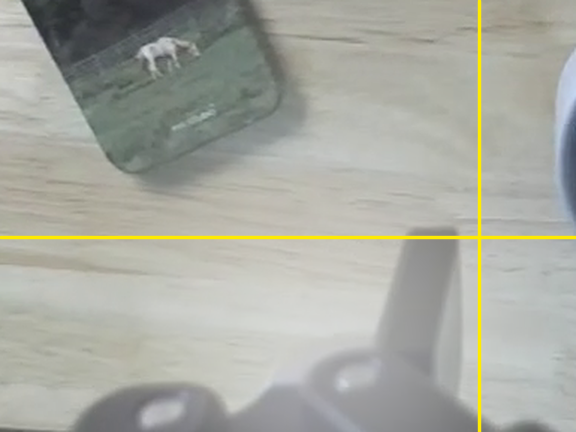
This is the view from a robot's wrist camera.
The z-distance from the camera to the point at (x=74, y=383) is 19.4 inches.
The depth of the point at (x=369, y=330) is 18.3 inches.
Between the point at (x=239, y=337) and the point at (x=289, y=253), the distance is 1.6 inches.
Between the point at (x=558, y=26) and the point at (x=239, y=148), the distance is 5.4 inches.
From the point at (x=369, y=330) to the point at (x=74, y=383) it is 4.9 inches.
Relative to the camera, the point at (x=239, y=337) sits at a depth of 18.7 inches.
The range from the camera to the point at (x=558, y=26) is 16.6 inches.
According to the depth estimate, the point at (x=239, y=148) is 17.9 inches from the camera.
